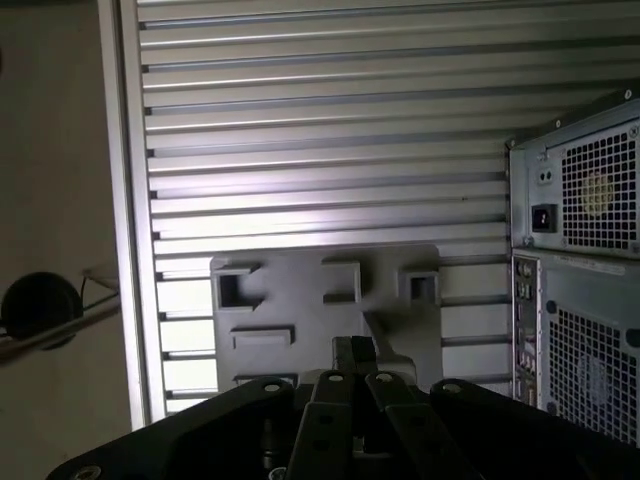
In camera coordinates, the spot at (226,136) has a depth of 37.4 cm.
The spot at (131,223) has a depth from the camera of 38.5 cm.
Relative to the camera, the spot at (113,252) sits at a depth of 118.0 cm.
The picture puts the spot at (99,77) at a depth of 114.9 cm.
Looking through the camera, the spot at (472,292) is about 37.8 cm away.
